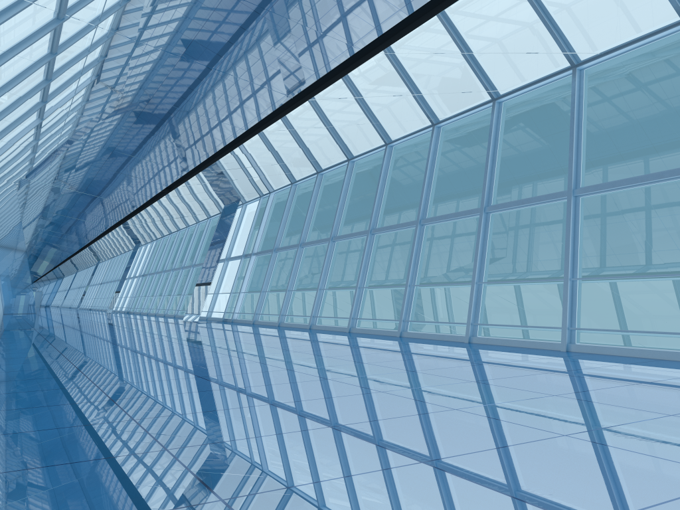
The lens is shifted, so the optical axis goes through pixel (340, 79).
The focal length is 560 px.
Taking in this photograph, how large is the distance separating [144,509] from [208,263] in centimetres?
1997

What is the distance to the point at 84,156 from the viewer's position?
13.5 metres

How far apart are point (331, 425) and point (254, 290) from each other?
117 ft

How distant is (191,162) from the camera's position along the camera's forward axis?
12482 millimetres

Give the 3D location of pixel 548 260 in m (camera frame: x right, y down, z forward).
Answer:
(17.70, 15.33, 47.65)

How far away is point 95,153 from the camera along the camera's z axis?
13.1 meters

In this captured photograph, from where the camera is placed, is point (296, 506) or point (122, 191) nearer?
point (296, 506)

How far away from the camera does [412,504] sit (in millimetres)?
2203

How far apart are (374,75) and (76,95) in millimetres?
5424

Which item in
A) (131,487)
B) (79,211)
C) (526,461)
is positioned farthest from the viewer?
(79,211)

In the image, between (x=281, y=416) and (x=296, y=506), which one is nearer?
(x=296, y=506)

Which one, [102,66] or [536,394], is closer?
[536,394]

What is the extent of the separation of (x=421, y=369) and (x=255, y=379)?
5.97ft

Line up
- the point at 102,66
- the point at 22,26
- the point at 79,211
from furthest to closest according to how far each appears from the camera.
the point at 79,211, the point at 102,66, the point at 22,26

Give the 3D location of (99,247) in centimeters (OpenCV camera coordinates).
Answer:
(-1433, 998, 3347)

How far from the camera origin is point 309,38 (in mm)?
6787

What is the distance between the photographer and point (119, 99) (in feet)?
31.6

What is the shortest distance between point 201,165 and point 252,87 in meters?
5.62

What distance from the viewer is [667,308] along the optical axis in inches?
1928

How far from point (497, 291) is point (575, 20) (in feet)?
138

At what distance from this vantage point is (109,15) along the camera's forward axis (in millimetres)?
7050

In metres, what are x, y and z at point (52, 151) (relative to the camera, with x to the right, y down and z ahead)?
(-6.90, 1.71, 13.47)

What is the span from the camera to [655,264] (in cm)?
5029
